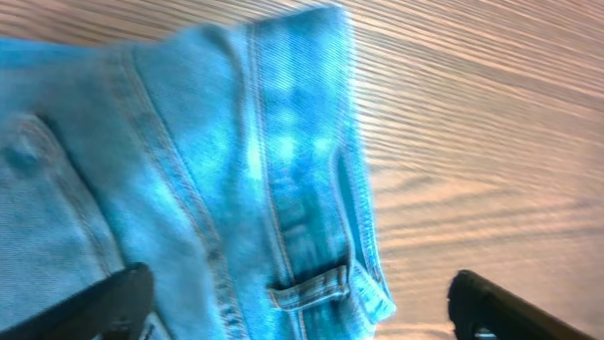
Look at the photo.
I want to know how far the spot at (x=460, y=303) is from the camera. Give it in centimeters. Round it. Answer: 9 centimeters
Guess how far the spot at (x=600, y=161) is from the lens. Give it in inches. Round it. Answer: 12 inches
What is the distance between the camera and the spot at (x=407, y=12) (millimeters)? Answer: 219 millimeters
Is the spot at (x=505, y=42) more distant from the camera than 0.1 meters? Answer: yes
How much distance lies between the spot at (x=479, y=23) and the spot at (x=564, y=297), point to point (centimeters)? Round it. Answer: 27 centimeters
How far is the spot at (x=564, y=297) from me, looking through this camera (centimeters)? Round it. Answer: 31 centimeters
